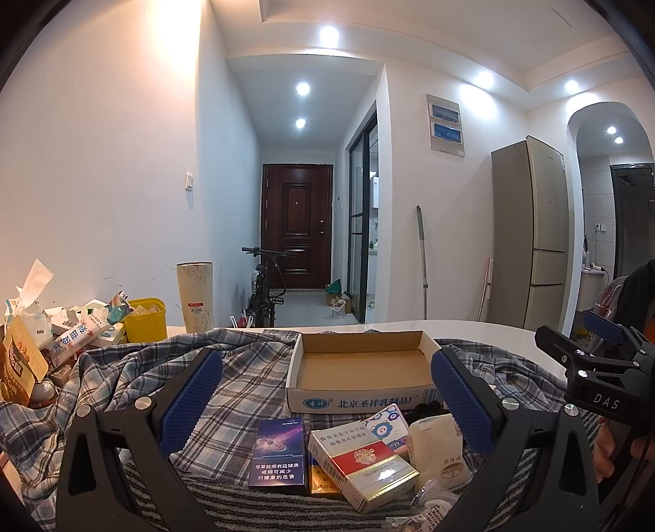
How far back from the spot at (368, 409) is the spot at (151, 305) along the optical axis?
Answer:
Around 8.1 in
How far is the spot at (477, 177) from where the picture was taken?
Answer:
Around 64.7 in
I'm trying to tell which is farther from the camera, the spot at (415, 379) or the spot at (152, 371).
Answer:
The spot at (415, 379)
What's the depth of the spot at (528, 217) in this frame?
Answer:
Around 52.0 in
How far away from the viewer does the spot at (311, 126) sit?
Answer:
Around 118.5 in
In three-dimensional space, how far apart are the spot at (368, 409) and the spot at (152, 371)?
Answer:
Around 11.6 in
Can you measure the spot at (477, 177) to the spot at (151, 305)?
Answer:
Around 85.3 in
